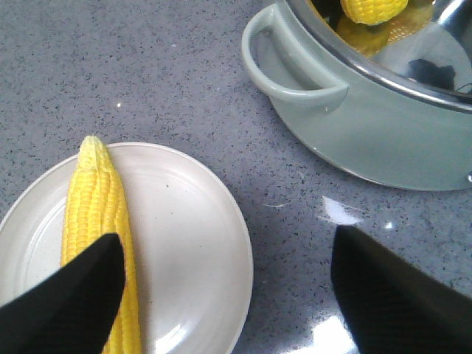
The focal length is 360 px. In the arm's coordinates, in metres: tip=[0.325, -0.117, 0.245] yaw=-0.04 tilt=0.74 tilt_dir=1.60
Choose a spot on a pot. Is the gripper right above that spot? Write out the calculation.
Pot: at (382, 110)
Going straight down, the gripper lands at: (236, 278)
Gap right in the image ≈ 0.083 m
Gap up in the image ≈ 0.084 m
Image right, in the arm's axes = (cos(yaw), sin(yaw)) = (cos(-0.04), sin(-0.04)) = (0.999, -0.040)
Image up, in the arm's axes = (-sin(yaw), cos(yaw)) = (0.040, 0.999)
Move = gap right × image right + gap up × image up = 0.083 × (0.999, -0.040) + 0.084 × (0.040, 0.999) = (0.086, 0.081) m
Target = tip + move = (0.325, -0.117) + (0.086, 0.081) = (0.411, -0.036) m
Length of the move = √(0.086² + 0.081²) = 0.118 m
Lined up (within 0.02 m)? 0.118 ≥ 0.02, so no
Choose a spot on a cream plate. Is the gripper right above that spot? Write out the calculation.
Cream plate: at (192, 243)
Going straight down, the gripper lands at: (236, 278)
Gap right in the image ≈ -0.034 m
Gap up in the image ≈ 0.026 m
Image right, in the arm's axes = (cos(yaw), sin(yaw)) = (cos(-0.04), sin(-0.04)) = (0.999, -0.040)
Image up, in the arm's axes = (-sin(yaw), cos(yaw)) = (0.040, 0.999)
Move = gap right × image right + gap up × image up = -0.034 × (0.999, -0.040) + 0.026 × (0.040, 0.999) = (-0.033, 0.027) m
Target = tip + move = (0.325, -0.117) + (-0.033, 0.027) = (0.292, -0.090) m
Length of the move = √((-0.033)² + 0.027²) = 0.043 m
Lined up (within 0.02 m)? 0.043 ≥ 0.02, so no
